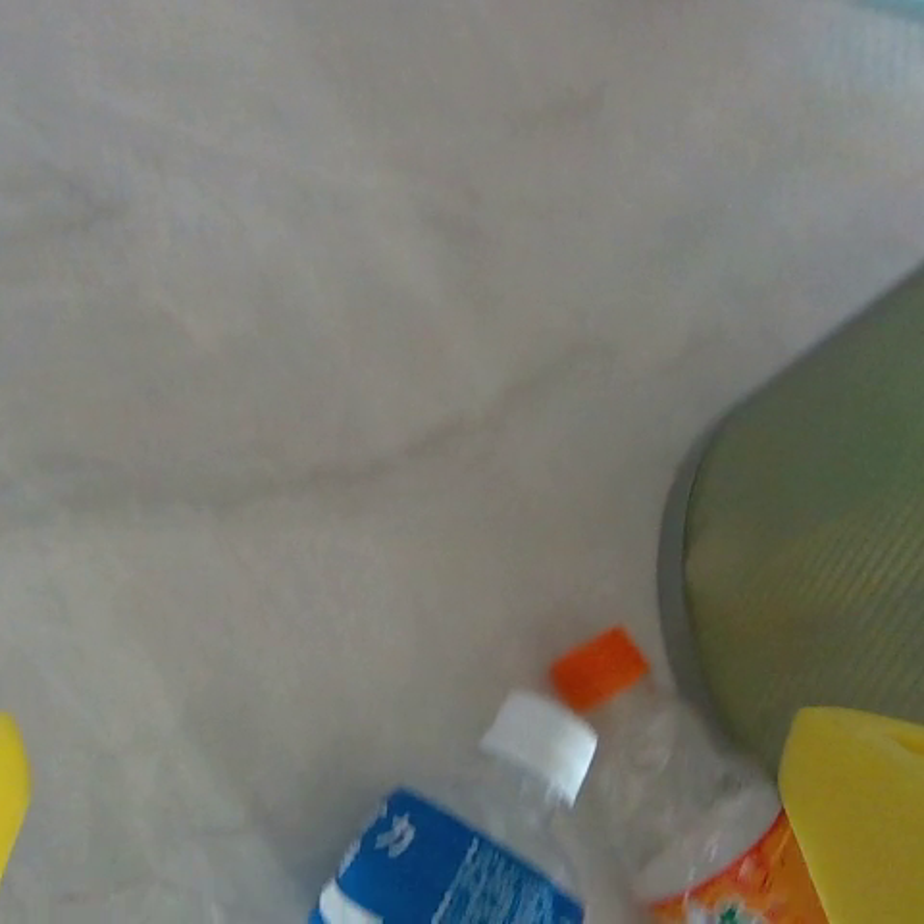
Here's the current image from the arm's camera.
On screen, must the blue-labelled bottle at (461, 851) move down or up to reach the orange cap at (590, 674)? Up
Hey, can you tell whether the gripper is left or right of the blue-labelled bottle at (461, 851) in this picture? Left
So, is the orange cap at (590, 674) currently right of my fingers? Yep
